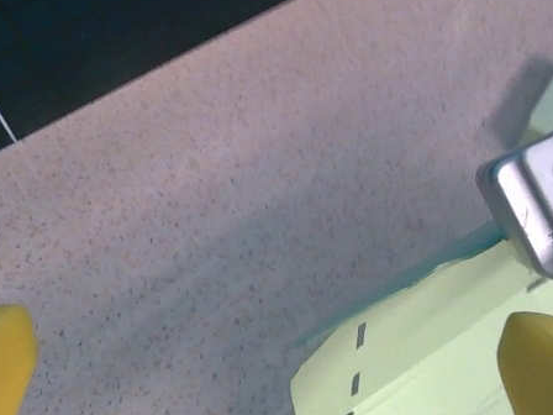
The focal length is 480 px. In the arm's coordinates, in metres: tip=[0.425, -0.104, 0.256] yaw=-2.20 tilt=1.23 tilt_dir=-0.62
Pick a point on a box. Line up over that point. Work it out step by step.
Box: pixel (420, 358)
Spot straight below the gripper: below the image
Offset right in the image ≈ 0.086 m
Offset up in the image ≈ 0.072 m
Image right, in the arm's axes = (cos(yaw), sin(yaw)) = (cos(-2.20), sin(-2.20)) = (-0.589, -0.808)
Image up, in the arm's axes = (-sin(yaw), cos(yaw)) = (0.808, -0.589)
Move = offset right × image right + offset up × image up = 0.086 × (-0.589, -0.808) + 0.072 × (0.808, -0.589) = (0.008, -0.112) m
Goal = tip + move = (0.425, -0.104) + (0.008, -0.112) = (0.433, -0.216) m
Distance to move = √(0.008² + (-0.112)²) = 0.112 m
Lined up to begin with (within 0.02 m)? 0.112 ≥ 0.02, so no
